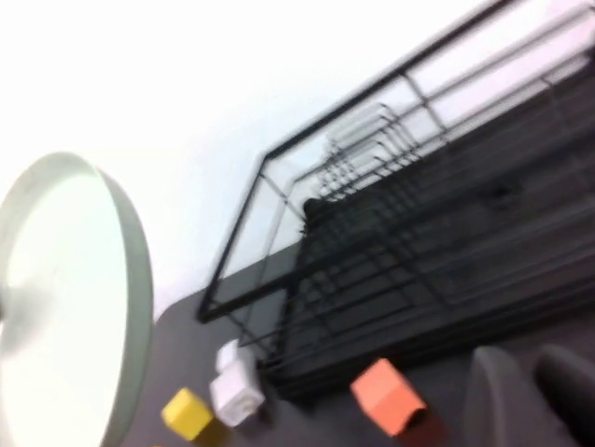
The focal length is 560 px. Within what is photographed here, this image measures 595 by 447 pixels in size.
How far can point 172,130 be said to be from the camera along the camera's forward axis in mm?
766

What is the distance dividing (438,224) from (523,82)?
0.207 metres

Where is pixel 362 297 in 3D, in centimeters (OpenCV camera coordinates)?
(6.8, 7.8, 58.9)

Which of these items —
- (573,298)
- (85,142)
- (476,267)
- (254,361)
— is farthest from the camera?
(85,142)

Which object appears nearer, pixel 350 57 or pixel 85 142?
pixel 350 57

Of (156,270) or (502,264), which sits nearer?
(502,264)

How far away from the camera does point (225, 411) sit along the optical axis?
1.918 ft

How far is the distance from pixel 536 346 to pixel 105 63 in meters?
0.594

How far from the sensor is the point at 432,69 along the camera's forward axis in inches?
26.49

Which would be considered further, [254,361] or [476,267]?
[254,361]

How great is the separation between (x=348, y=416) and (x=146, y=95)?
1.578 feet

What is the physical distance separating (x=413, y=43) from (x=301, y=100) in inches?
5.86

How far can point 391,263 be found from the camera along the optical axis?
1.973ft

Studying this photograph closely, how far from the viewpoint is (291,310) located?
26.16 inches

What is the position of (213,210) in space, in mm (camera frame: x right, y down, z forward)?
(-124, -19, 838)

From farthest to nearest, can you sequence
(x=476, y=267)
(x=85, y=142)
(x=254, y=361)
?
(x=85, y=142) → (x=254, y=361) → (x=476, y=267)

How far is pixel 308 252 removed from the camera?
71.9cm

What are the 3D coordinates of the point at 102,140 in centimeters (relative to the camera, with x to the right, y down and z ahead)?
(-27.1, -11.5, 79.4)

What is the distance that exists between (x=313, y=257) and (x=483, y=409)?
601 millimetres

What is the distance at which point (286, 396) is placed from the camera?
56.1 cm

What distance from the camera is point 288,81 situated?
70.0 centimetres

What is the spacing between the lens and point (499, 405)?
0.091 meters

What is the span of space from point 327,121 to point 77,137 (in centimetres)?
35.6
